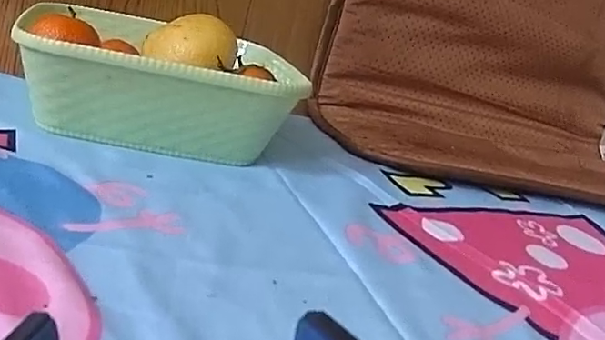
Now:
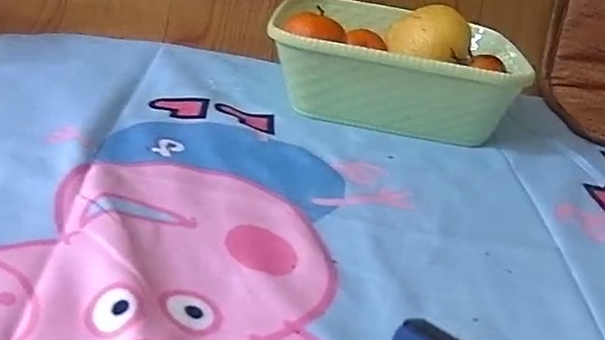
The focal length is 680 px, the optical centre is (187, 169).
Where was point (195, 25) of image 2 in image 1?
out of view
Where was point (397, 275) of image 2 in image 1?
[173, 312]
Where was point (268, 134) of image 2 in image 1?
[9, 151]
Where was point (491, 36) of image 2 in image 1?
[257, 50]
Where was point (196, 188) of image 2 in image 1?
out of view
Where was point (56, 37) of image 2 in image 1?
out of view
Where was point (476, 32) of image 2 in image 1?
[240, 45]
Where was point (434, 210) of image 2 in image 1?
[207, 234]
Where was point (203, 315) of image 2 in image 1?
out of view
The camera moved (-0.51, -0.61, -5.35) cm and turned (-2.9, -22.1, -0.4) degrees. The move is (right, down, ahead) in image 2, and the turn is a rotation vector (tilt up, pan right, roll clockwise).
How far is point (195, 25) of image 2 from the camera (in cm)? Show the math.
Same point in image 1: out of view, so can't triangulate
Estimated depth: about 56.0 cm
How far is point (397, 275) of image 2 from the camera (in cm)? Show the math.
Same point in image 1: (173, 312)
Lens distortion: too large to triangulate
Estimated depth: about 27.4 cm
